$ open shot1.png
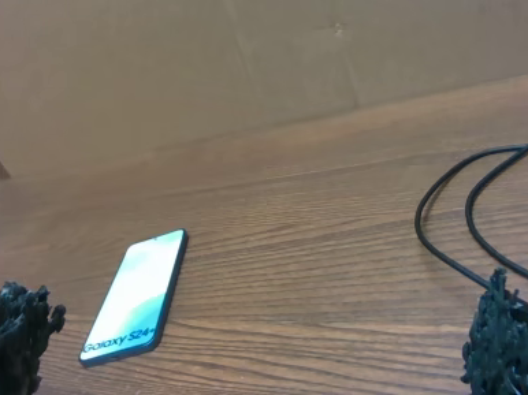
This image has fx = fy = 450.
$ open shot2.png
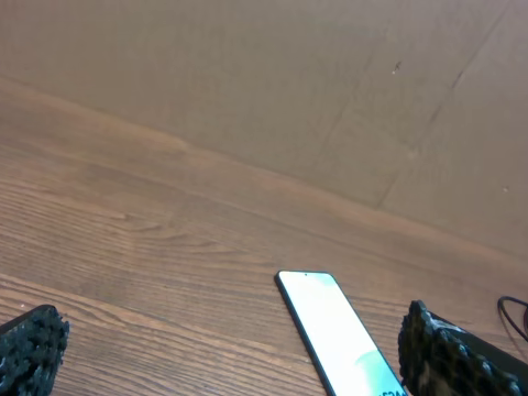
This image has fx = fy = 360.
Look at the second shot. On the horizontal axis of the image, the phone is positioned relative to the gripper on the right.
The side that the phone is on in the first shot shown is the left.
